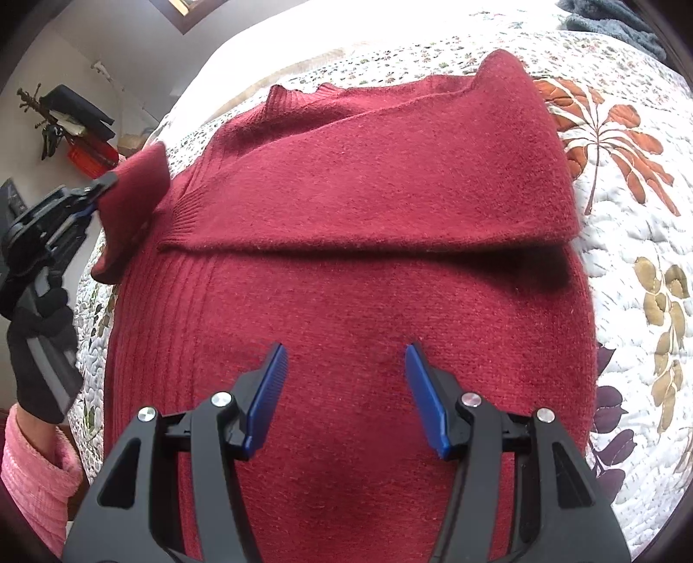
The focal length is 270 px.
| dark red knitted sweater position in the image | column 347, row 269 |
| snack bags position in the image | No snack bags visible |
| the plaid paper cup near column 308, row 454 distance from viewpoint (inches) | Not in frame |
